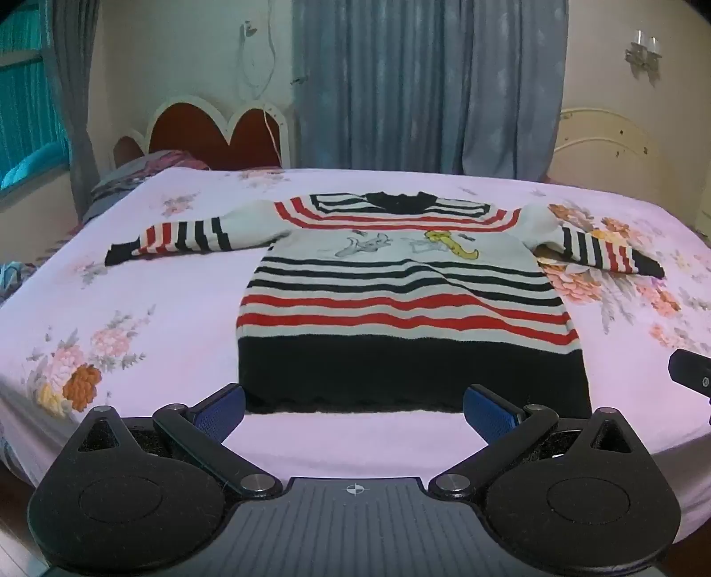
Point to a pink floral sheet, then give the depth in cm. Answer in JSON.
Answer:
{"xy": [147, 320], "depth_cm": 37.7}

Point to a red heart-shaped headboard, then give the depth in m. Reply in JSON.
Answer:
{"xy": [213, 133], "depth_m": 1.818}

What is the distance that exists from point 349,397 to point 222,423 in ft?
0.61

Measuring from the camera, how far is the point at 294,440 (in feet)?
0.84

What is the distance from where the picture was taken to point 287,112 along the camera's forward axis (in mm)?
1759

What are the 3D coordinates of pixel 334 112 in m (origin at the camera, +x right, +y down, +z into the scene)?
(-0.139, -1.142, 1.705)

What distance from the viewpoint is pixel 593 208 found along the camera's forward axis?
753 millimetres

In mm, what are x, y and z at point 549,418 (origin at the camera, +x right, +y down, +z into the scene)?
(57, 33, 82)

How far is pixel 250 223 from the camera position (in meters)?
0.59

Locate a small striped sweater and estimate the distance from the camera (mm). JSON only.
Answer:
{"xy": [400, 306], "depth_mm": 386}

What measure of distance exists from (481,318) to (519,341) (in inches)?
2.09

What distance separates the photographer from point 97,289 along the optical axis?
1.438 ft

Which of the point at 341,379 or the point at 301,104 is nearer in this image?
the point at 341,379

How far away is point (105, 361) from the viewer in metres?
0.31

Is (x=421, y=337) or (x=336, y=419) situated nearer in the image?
(x=336, y=419)

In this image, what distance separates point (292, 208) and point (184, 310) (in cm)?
34.8

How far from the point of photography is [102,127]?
5.438ft

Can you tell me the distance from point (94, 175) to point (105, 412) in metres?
2.61

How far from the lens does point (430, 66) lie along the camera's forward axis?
4.877 feet

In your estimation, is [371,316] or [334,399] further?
[371,316]
